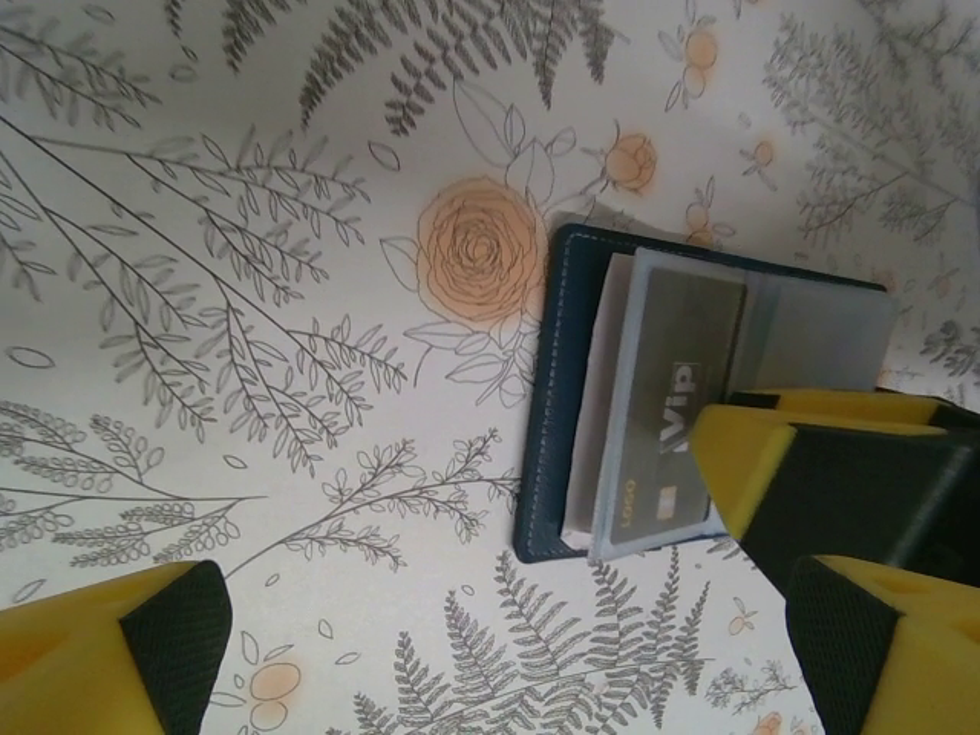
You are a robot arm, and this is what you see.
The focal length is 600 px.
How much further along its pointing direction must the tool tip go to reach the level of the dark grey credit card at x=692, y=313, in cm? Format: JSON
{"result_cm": 10.7}
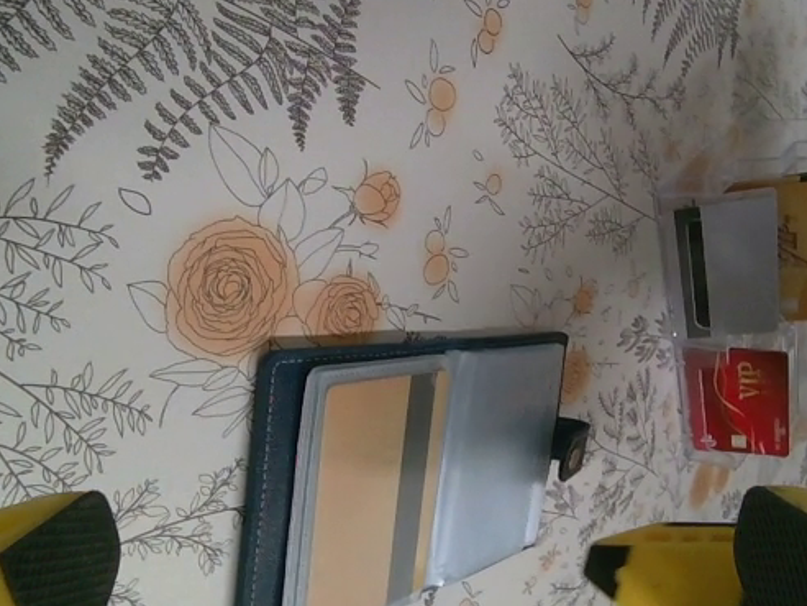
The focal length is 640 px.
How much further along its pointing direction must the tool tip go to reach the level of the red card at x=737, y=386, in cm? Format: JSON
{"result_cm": 25.3}
